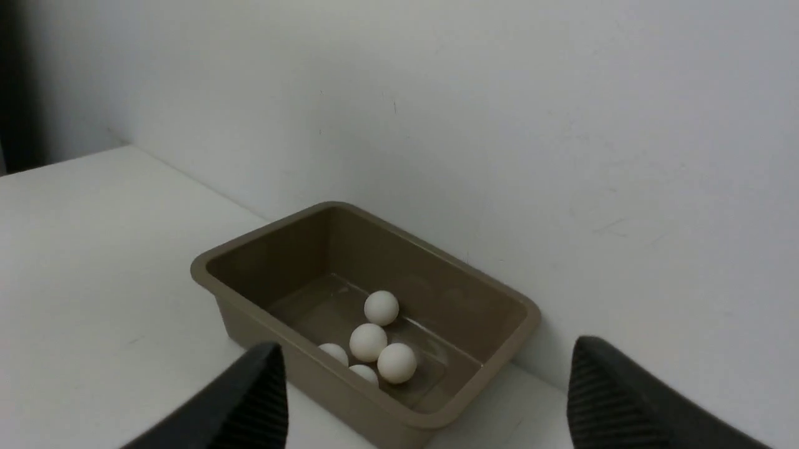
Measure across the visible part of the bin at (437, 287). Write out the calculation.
Real span ≈ 21.5 cm
Edge pixels: (296, 385), (410, 234)
Span in the image = √((410 − 296)² + (385 − 234)²) = 189 px
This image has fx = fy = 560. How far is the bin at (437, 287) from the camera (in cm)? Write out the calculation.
Distance from the camera = focal length × real span ÷ span in the image = 560 × 21.5 ÷ 189 = 63.7 cm
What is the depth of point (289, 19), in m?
0.687
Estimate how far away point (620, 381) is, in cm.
9.4
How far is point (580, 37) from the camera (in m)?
0.515
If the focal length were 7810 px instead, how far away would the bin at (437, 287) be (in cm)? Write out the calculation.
Distance from the camera = focal length × real span ÷ span in the image = 7810 × 21.5 ÷ 189 = 888.4 cm
